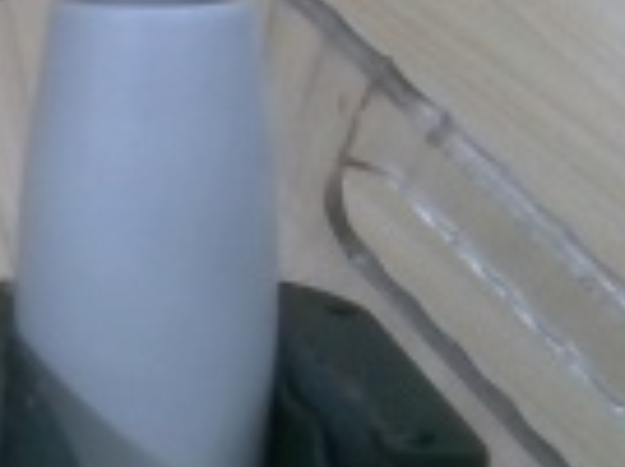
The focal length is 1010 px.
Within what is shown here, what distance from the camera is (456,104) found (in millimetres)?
224

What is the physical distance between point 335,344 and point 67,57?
0.034m

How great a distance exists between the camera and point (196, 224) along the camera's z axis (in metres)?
0.083

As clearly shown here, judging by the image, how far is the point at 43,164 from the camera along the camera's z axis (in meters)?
0.083

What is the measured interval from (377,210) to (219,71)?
13.1 centimetres

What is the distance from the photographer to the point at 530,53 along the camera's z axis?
232 millimetres

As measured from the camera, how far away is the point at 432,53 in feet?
0.749

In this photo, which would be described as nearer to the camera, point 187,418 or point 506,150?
point 187,418

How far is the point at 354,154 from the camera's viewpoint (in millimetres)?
216

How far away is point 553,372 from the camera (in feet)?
0.656

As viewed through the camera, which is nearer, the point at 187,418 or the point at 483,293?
the point at 187,418

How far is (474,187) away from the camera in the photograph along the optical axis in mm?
216

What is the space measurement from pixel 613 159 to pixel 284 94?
0.065m

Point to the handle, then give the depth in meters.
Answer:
[150,344], 0.083 meters

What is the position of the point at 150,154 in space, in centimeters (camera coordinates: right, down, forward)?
(-1.3, -0.6, 8.1)

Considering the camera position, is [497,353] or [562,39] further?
[562,39]

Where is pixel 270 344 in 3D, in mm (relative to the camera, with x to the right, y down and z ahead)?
(-4, 10, 92)
